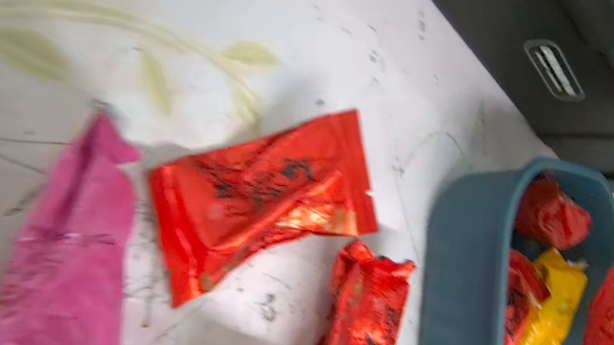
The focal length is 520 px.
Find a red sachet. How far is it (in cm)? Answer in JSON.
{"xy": [245, 197], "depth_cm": 22.4}
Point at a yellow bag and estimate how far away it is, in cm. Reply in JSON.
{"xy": [566, 280], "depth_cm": 37.3}
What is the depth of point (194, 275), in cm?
21.2
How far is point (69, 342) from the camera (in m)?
0.15
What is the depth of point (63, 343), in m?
0.14
